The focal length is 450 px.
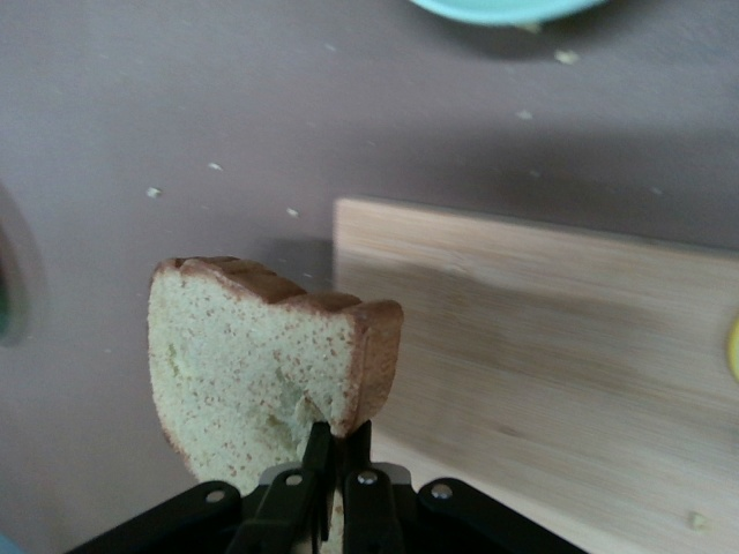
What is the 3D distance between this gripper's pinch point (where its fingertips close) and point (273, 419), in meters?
0.028

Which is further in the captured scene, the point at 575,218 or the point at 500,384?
the point at 500,384

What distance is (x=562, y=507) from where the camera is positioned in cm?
23.0

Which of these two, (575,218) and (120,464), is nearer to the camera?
(575,218)

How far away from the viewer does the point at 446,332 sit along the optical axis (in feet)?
0.752

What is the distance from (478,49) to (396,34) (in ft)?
0.132

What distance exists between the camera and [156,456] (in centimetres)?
44.5

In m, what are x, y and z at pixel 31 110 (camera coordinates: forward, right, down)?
(0.359, -0.276, -0.137)

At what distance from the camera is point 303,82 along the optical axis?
23.8cm

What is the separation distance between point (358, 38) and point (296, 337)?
0.153m

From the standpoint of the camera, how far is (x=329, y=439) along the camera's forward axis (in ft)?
0.470

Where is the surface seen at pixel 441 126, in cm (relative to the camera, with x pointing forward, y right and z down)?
(21.1, 3.3, -7.2)

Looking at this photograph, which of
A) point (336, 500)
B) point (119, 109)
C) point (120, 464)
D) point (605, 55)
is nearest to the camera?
point (336, 500)

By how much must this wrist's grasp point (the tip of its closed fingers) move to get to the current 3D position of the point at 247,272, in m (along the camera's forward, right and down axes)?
(0.014, -0.039, -0.062)

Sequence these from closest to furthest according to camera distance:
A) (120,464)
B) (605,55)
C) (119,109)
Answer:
(605,55), (119,109), (120,464)

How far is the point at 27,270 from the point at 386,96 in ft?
1.416

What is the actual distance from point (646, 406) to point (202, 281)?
0.646 feet

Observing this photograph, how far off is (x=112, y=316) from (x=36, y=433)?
31.9cm

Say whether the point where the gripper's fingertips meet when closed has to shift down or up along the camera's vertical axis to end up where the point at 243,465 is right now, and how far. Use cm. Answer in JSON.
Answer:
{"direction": "down", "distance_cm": 1.9}

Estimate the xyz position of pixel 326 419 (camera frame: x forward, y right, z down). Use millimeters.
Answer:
(152, -16, 48)

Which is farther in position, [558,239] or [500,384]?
[500,384]

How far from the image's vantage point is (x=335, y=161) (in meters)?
0.244

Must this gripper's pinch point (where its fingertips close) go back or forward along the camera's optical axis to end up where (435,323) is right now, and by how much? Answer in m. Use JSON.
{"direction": "forward", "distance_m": 0.067}

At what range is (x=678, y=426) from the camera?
19.0 cm

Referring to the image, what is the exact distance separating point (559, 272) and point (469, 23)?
115 mm

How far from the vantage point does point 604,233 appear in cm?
18.9

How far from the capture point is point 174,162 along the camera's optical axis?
301 millimetres
